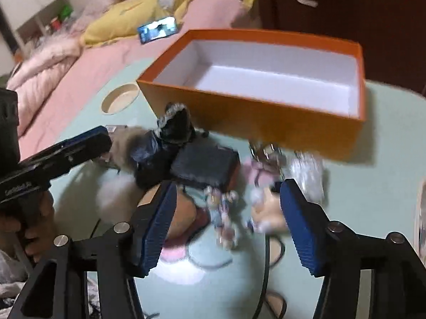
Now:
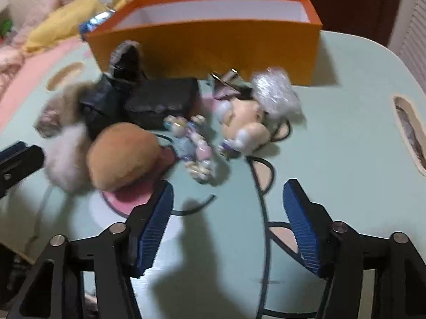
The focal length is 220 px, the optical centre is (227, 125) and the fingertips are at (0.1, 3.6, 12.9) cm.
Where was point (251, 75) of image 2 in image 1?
[289, 154]
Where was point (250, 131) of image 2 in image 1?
[272, 224]
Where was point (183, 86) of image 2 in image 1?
[223, 159]
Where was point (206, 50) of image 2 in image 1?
[252, 120]
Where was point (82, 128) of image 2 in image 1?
[131, 179]
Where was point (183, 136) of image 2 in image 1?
[215, 209]
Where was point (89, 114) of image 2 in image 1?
[138, 169]
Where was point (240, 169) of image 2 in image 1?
[258, 243]
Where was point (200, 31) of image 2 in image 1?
[245, 104]
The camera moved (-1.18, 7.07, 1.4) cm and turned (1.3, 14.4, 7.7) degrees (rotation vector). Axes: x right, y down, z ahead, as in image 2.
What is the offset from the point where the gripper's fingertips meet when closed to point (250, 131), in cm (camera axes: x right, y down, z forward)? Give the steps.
Same point in image 1: (272, 224)
Lens distortion: too large to triangulate
Depth ≈ 13.9 cm
Right of the camera = (x − centre x) × depth / focal length = (250 − 227) × 13.9 / 220 = 1.5 cm
Down from the camera = (y − centre y) × depth / focal length = (131 − 125) × 13.9 / 220 = 0.4 cm
From the fingertips = (right, down, depth) − fingertips = (1.5, 0.4, 13.9) − (0.1, 3.6, 12.9) = (1.4, -3.2, 1.0) cm
Between the fingers? no
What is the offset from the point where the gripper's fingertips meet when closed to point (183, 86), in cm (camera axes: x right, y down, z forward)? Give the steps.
Same point in image 1: (223, 159)
Lens distortion: small
With the camera's turn undone = (223, 159) rotated by (-1.3, -14.4, -7.7) degrees = (172, 169)
Shift in y = 169 − 86 = 83 px
Pixels from centre = 169 − 125 = 44 px
Depth = (focal length × move down − pixels from centre × move ahead) / shift = (220 × 7.07 − 44 × 1.4) / 83 = (1555.4 − 61.6) / 83 = 1493.8 / 83 = 18.0 cm
Right of the camera ≈ -3.8 cm
Down from the camera ≈ -3.3 cm
From the fingertips = (right, down, depth) − fingertips = (-3.8, -3.3, 18.0) − (0.1, 3.6, 12.9) = (-3.9, -6.9, 5.1) cm
Between the fingers? no
